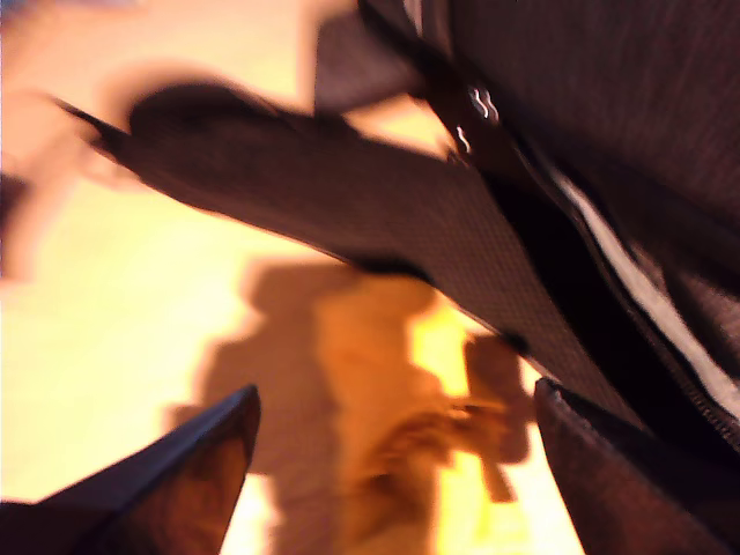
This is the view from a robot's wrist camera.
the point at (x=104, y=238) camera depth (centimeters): 29.4
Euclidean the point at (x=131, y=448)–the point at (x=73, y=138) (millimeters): 187
